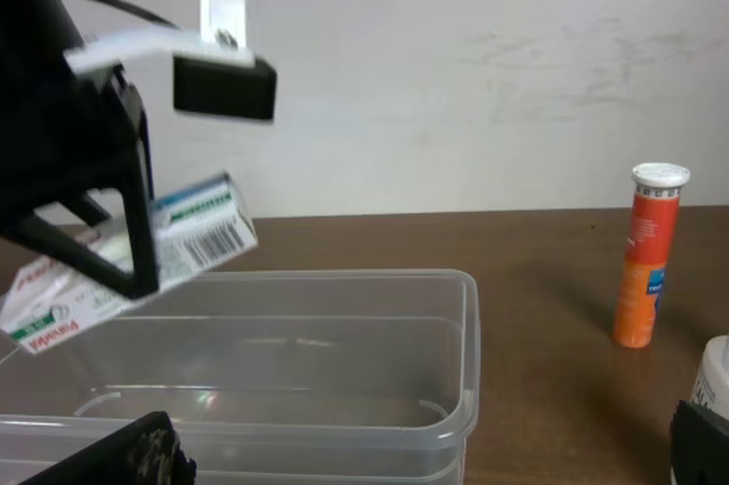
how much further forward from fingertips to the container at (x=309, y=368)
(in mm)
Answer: 207 mm.
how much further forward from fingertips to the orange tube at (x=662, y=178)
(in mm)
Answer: 227 mm.
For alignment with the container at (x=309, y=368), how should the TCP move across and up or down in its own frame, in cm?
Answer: Left 6.9 cm; down 13.9 cm.
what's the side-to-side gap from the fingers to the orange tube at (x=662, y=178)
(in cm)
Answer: Right 16.3 cm.
